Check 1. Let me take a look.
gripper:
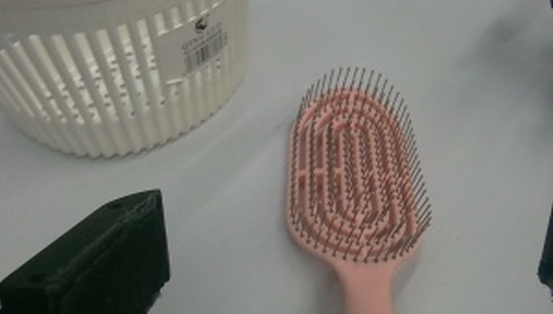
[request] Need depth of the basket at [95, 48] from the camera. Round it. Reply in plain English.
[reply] The camera is 18cm from the basket at [95, 48].
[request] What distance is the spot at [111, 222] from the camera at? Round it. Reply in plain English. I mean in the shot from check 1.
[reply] It's about 8cm away.
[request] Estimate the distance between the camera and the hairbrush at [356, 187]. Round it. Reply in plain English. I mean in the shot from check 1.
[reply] It's about 21cm away.
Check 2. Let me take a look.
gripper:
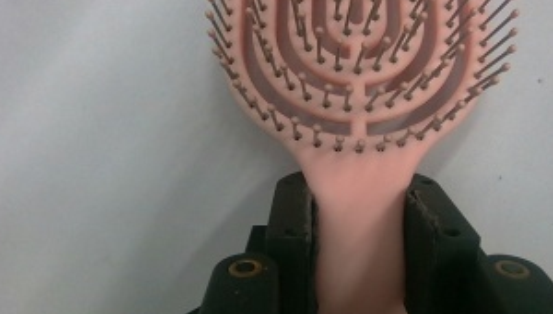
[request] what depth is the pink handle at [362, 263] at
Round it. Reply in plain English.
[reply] Roughly 8cm from the viewpoint.
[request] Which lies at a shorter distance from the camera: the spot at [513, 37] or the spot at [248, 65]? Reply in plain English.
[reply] the spot at [248, 65]
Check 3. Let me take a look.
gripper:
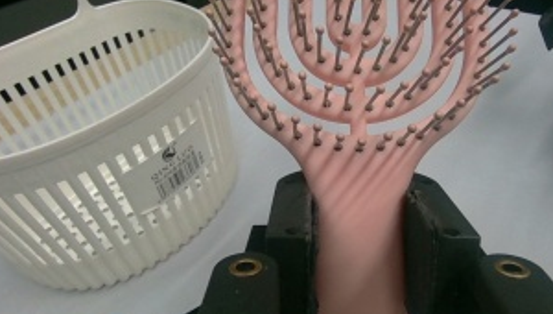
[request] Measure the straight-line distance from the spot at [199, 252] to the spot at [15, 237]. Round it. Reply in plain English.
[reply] approx 9cm
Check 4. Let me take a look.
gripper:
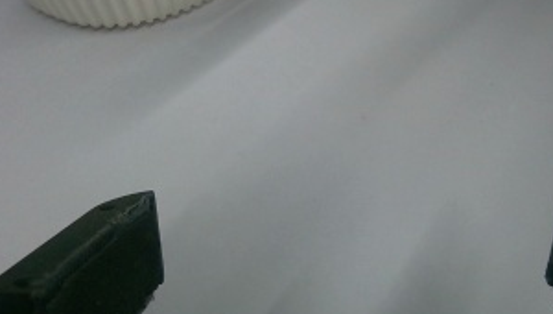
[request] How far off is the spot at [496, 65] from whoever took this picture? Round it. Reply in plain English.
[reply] I'd estimate 21cm.
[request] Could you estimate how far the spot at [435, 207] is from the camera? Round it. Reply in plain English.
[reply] 16cm, roughly.
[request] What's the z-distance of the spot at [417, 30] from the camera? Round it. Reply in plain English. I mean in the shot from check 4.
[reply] 23cm, roughly.
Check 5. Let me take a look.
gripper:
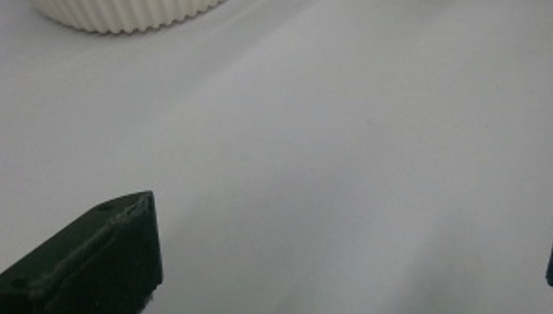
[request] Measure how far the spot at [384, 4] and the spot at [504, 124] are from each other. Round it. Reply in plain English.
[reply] ~11cm
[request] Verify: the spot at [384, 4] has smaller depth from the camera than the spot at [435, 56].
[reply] no
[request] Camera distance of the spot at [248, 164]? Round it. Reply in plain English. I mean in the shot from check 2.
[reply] Roughly 12cm.
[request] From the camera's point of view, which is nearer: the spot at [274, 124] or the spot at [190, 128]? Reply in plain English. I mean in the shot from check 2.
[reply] The spot at [274, 124] is the nearer one.
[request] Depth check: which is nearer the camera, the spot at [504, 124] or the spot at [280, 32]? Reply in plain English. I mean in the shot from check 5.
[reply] Should be the spot at [504, 124].
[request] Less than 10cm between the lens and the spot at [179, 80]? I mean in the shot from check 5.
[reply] no
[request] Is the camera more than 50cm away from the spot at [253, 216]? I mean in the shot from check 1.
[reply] no
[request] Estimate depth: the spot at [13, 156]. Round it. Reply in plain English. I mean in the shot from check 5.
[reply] About 18cm.
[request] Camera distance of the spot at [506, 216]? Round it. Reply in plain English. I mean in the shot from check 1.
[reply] It's roughly 22cm from the lens.
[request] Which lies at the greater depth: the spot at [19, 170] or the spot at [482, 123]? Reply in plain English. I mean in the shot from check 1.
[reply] The spot at [482, 123] lies farther out.
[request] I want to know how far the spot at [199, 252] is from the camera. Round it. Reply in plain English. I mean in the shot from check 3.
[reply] The spot at [199, 252] sits about 24cm away.
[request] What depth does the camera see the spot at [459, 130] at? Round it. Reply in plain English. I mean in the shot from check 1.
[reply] I'd estimate 26cm.
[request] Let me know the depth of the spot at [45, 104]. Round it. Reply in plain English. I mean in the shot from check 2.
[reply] Around 13cm.
